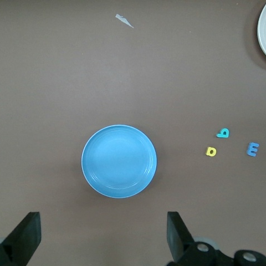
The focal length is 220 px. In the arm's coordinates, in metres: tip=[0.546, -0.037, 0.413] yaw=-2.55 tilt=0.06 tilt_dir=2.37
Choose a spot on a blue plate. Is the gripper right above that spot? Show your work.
Blue plate: pixel (119, 161)
Going straight down, the gripper lands at: (112, 137)
Gap right in the picture ≈ 0.017 m
Gap up in the picture ≈ -0.066 m
Picture right, in the arm's axes = (cos(yaw), sin(yaw)) = (cos(-2.55), sin(-2.55)) = (-0.830, -0.558)
Picture up, in the arm's axes = (-sin(yaw), cos(yaw)) = (0.558, -0.830)
Move = gap right × picture right + gap up × picture up = 0.017 × (-0.830, -0.558) + (-0.066) × (0.558, -0.830) = (-0.051, 0.045) m
Target = tip + move = (0.546, -0.037) + (-0.051, 0.045) = (0.495, 0.008) m
Distance to move = √((-0.051)² + 0.045²) = 0.068 m
Lined up (within 0.02 m)? 0.068 ≥ 0.02, so no
